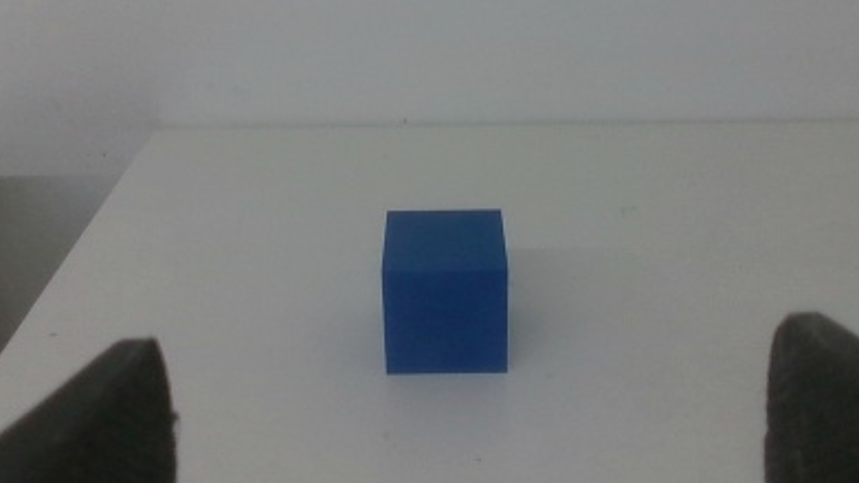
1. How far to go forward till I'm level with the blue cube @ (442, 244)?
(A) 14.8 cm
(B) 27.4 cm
B
